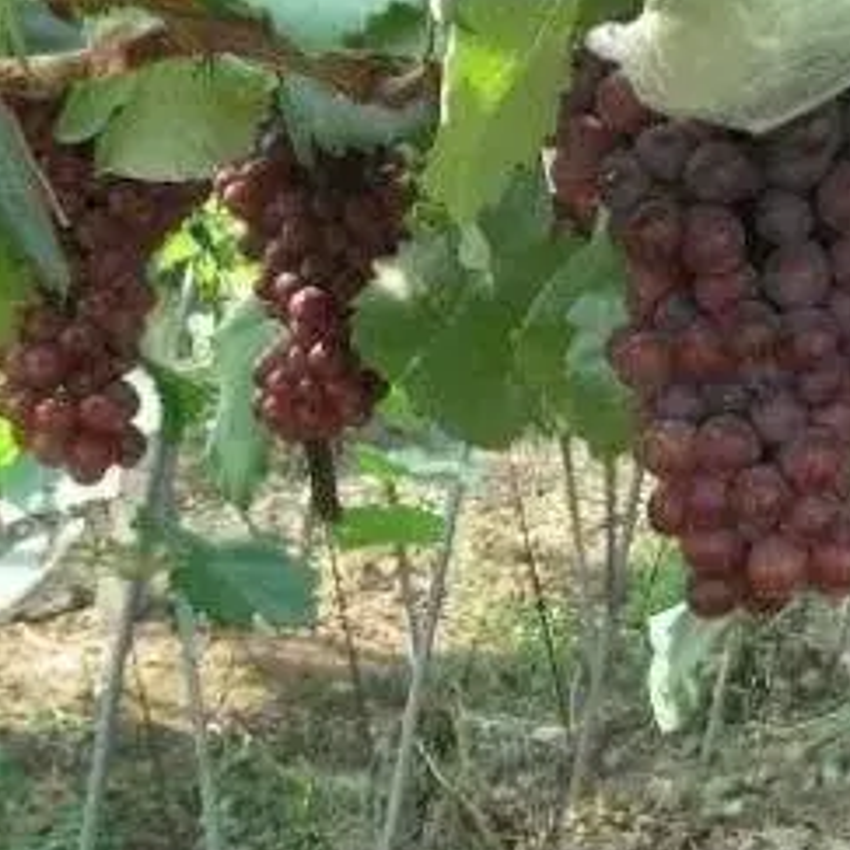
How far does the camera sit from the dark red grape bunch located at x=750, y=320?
It's roughly 1.48 metres from the lens.

